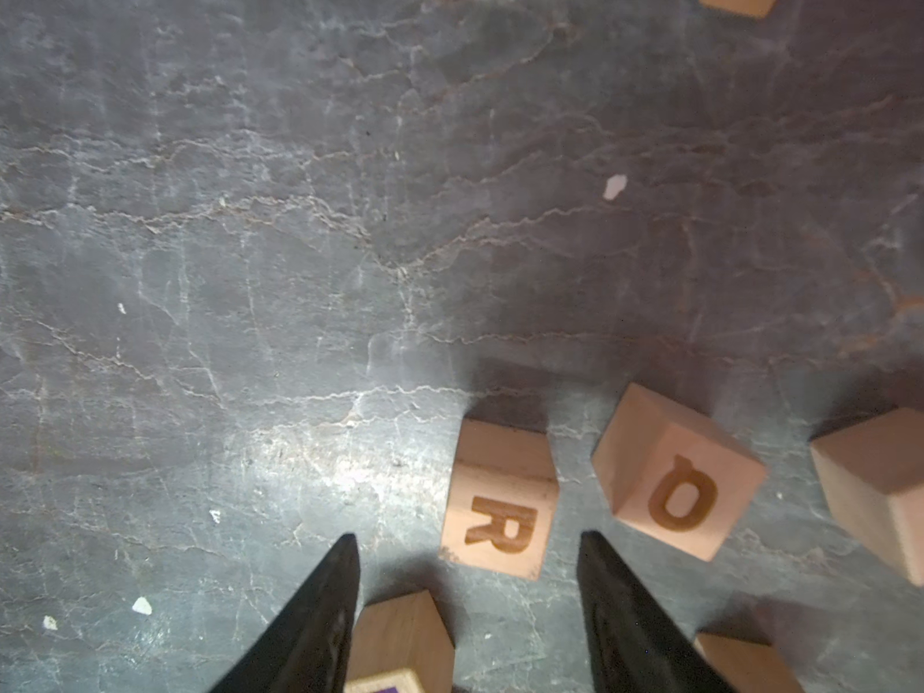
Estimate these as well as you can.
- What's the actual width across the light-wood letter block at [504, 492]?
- Approx. 3.0 cm.
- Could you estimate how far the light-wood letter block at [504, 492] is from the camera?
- Approx. 10.8 cm.
